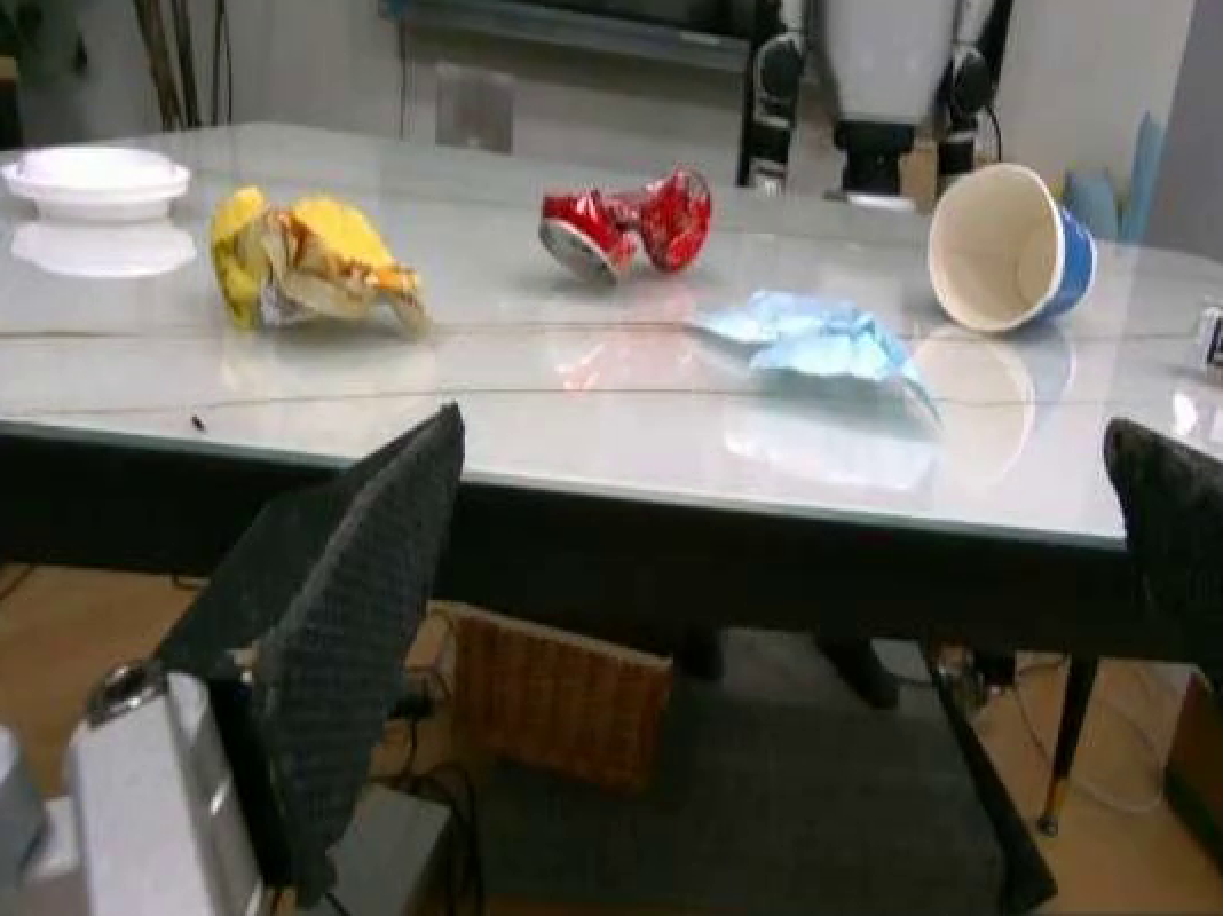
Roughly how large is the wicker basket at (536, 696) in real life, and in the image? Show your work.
Real size ~ 28.8 cm
Edges: (458, 676), (657, 728)
Size in the image = sqrt((657 - 458)**2 + (728 - 676)**2) = 206 px
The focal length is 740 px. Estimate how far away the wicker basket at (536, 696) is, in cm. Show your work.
Distance = focal length * real size / size in the image = 740 * 28.8 / 206 = 103.5 cm
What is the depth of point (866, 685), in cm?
131.9
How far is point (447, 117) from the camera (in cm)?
195.8
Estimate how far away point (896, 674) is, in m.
1.38
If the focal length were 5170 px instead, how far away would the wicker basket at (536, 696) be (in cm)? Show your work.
Distance = focal length * real size / size in the image = 5170 * 28.8 / 206 = 722.8 cm
